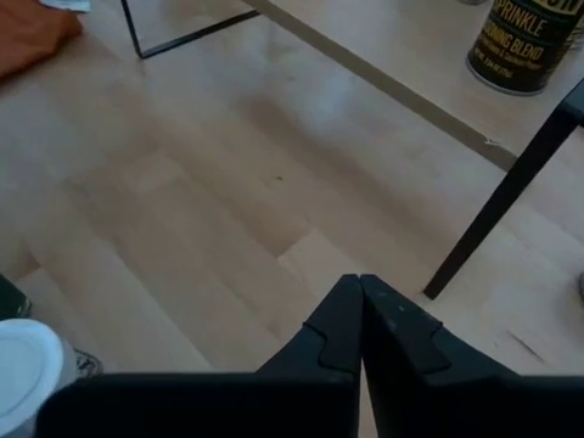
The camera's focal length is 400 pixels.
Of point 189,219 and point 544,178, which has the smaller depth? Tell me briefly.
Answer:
It's point 189,219.
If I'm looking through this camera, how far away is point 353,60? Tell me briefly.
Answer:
Estimated at 22.8 cm.
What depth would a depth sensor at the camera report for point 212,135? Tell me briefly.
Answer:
Roughly 38.7 cm from the viewpoint.
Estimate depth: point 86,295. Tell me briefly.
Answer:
28.6 cm, roughly.
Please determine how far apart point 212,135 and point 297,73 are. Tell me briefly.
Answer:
Around 13.9 cm.
